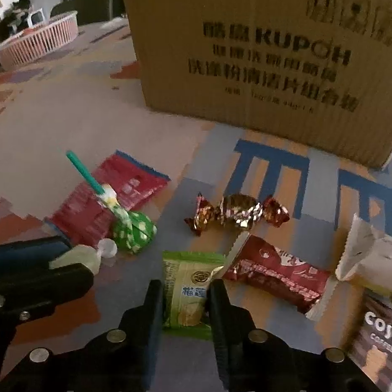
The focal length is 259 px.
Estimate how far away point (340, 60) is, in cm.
12.3
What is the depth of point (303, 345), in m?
0.116
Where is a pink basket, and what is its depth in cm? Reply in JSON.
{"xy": [42, 38], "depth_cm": 43.6}
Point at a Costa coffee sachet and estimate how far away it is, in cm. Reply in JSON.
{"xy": [381, 342], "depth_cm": 10.1}
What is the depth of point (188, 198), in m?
0.178
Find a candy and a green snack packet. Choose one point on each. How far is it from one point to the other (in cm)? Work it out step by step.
Candy: pixel (77, 258), depth ≈ 11.9 cm
Green snack packet: pixel (186, 302), depth ≈ 11.2 cm
Difference in the image plane ≈ 5.7 cm
Depth difference = 11.9 - 11.2 = 0.7 cm
Total distance = √(difference in the image plane² + depth difference²) = √(5.7² + 0.7²) = 5.7 cm
